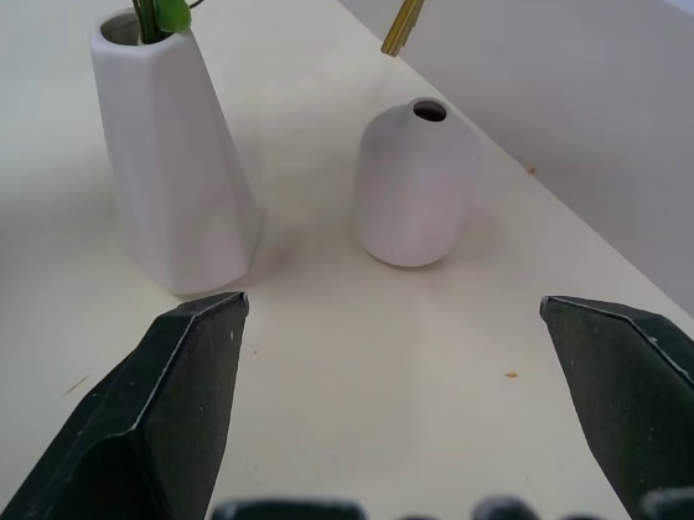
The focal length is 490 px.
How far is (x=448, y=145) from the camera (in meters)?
0.259

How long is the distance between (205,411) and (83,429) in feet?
0.068

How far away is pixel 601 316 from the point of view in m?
0.081

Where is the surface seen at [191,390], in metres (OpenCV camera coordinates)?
(-0.023, 0.019, 0.071)

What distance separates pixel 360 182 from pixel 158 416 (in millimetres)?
245

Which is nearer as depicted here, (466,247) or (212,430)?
(212,430)

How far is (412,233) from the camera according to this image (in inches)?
11.47

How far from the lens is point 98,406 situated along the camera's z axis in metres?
0.061

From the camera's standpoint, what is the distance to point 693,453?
6.2 centimetres

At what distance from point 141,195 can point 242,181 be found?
52 millimetres

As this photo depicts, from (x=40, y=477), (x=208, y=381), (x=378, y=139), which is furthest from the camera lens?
(x=378, y=139)

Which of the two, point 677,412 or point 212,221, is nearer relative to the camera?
point 677,412

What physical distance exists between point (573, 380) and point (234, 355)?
0.065 meters

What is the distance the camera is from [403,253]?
0.994 ft

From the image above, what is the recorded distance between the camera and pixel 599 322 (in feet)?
0.267

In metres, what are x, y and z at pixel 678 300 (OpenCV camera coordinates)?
(0.215, 0.026, 0.312)

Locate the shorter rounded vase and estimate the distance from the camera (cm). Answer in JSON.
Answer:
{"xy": [415, 185], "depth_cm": 26.8}

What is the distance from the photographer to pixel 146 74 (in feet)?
0.653
